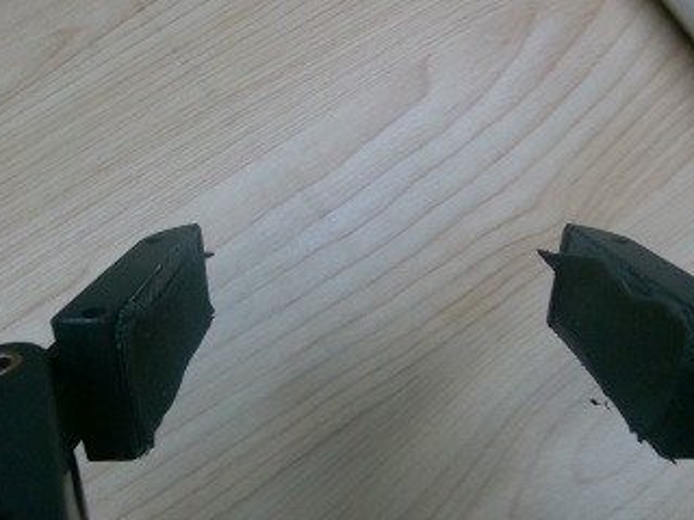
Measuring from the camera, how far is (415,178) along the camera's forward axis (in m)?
0.152

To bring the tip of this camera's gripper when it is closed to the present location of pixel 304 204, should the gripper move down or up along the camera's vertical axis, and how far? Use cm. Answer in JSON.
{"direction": "up", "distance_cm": 2.0}

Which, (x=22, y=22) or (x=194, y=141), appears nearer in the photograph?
(x=194, y=141)

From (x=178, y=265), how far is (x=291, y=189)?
0.069 metres

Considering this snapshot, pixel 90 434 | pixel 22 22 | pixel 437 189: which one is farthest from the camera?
pixel 22 22

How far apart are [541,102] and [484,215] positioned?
1.91 inches

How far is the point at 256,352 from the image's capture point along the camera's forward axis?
0.442ft

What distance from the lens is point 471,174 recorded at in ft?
0.499

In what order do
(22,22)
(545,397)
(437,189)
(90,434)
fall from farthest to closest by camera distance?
(22,22) → (437,189) → (545,397) → (90,434)

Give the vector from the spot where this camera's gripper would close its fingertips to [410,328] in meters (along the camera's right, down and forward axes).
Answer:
(0.009, 0.018, 0.024)

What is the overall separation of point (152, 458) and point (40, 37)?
162 mm

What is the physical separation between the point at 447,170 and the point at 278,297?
0.068 meters

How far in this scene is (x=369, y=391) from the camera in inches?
5.13

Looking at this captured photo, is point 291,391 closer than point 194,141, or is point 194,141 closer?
point 291,391

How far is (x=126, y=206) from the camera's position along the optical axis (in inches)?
5.95

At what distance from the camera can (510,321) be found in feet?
0.444

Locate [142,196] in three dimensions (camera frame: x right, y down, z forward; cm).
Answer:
(-6.6, -2.1, 15.2)

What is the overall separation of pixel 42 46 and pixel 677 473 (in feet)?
0.817

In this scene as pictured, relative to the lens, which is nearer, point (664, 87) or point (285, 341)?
point (285, 341)

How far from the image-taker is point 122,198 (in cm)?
15.2

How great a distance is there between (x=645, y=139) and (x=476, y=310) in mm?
84

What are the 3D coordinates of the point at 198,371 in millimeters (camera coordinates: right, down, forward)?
(-42, 32, 133)

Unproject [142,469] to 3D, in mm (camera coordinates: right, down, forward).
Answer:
(-54, 56, 124)

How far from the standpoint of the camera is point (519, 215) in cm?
14.7

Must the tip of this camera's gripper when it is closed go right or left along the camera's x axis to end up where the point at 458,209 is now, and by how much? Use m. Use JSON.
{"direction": "right", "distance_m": 0.025}

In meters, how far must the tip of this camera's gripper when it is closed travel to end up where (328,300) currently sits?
0.033

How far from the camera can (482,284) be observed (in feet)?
0.457
